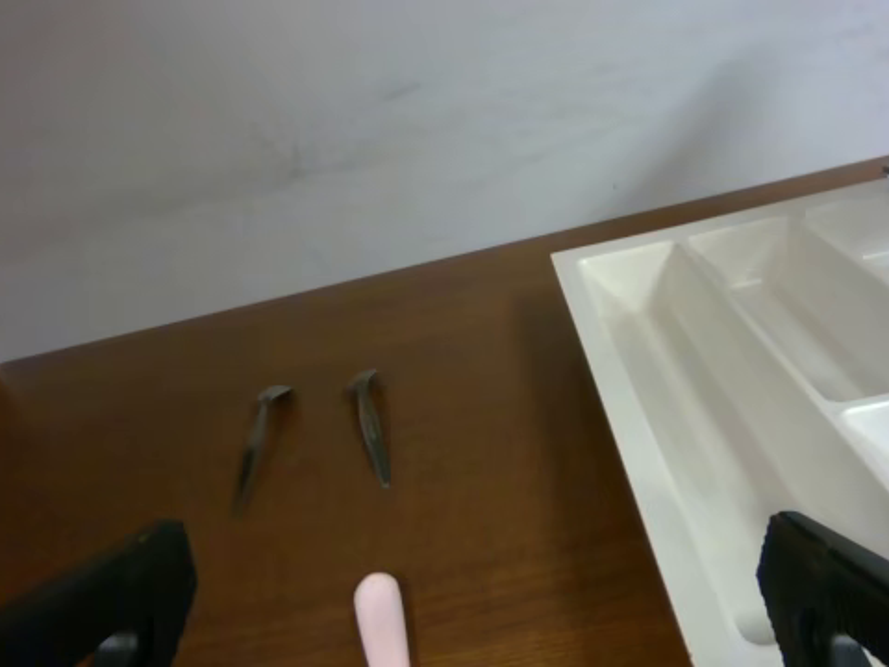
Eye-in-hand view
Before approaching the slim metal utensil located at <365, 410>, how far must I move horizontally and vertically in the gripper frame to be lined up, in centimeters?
Shift 8.2 cm left and 16.3 cm down.

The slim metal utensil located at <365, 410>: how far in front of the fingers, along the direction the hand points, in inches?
It's 11.4 in.

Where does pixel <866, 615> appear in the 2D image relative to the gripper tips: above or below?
Pixel <866, 615> appears below the gripper tips in the 2D image.

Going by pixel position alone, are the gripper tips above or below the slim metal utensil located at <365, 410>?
The gripper tips appear below the slim metal utensil located at <365, 410> in the shot.

